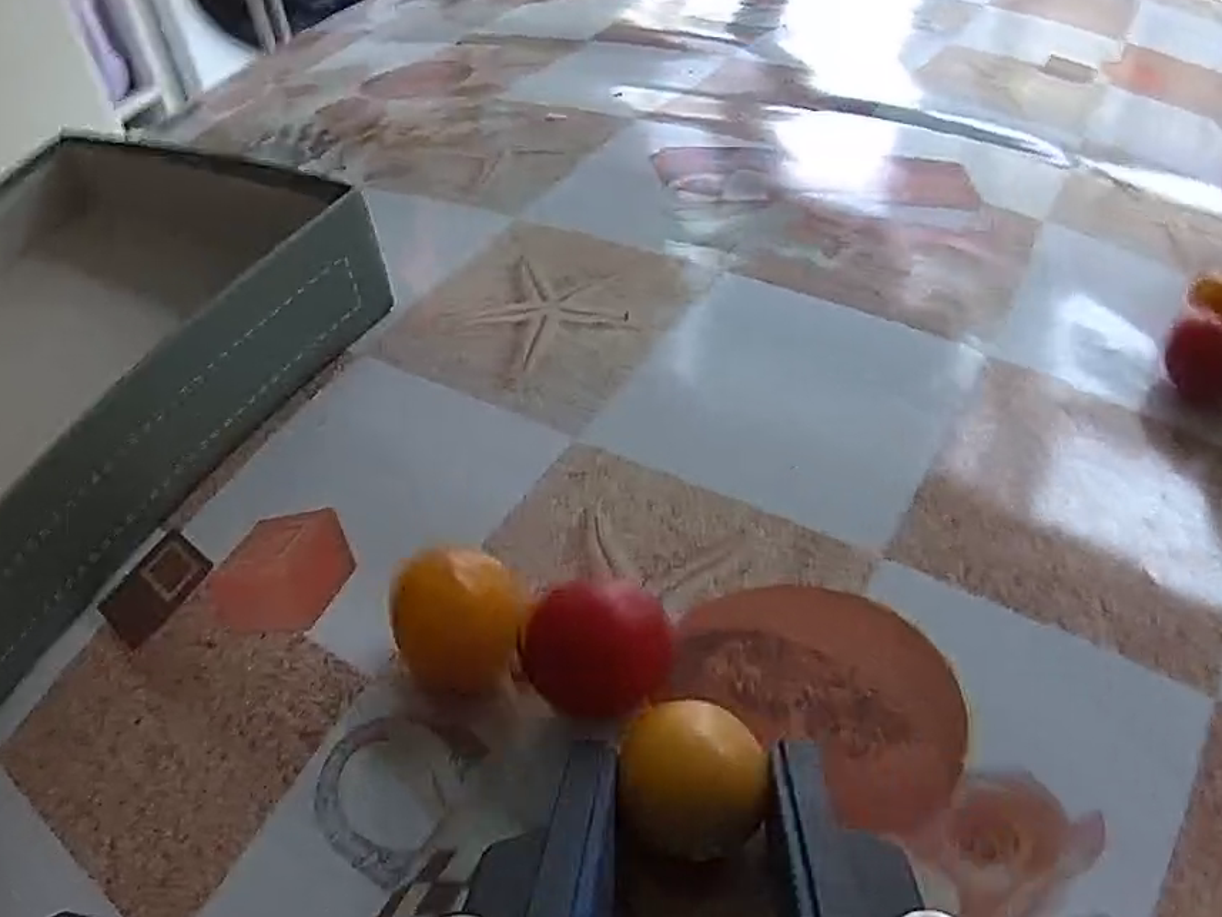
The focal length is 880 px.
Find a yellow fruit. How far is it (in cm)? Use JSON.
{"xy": [696, 783], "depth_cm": 11.2}
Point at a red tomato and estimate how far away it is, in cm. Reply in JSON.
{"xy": [593, 648], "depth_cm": 13.0}
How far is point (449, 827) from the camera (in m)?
0.131
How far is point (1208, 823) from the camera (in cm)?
12.0
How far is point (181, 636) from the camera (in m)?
0.156
